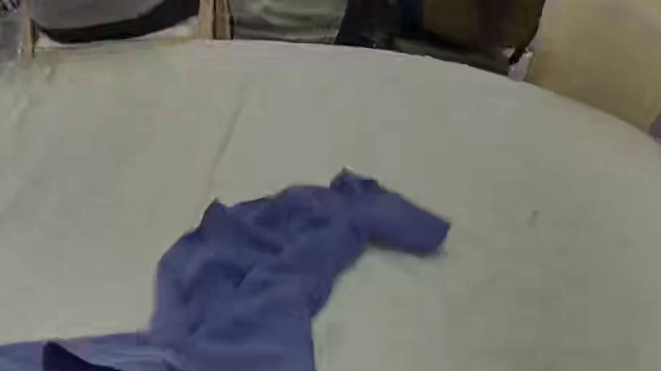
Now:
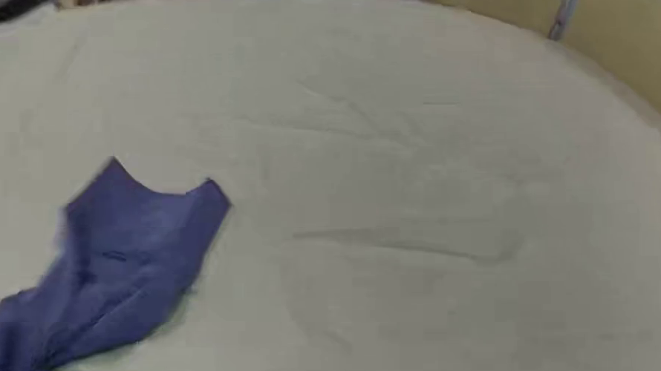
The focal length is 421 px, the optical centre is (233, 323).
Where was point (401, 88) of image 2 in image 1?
[534, 202]
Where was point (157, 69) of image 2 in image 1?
[325, 141]
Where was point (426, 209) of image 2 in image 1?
[549, 334]
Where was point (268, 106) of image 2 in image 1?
[429, 207]
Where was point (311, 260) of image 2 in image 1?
[466, 370]
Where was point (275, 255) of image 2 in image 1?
[440, 361]
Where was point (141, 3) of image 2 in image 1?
[284, 46]
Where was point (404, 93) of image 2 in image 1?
[536, 208]
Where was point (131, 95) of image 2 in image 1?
[306, 166]
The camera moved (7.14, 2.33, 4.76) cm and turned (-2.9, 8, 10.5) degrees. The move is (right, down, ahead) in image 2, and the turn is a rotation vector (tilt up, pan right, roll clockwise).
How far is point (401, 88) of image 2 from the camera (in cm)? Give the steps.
Same point in image 1: (534, 202)
Lens distortion: too large to triangulate
Estimated depth ≈ 32.0 cm
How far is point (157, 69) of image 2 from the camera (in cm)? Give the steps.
Same point in image 1: (325, 141)
Lens distortion: too large to triangulate
Estimated depth ≈ 34.0 cm
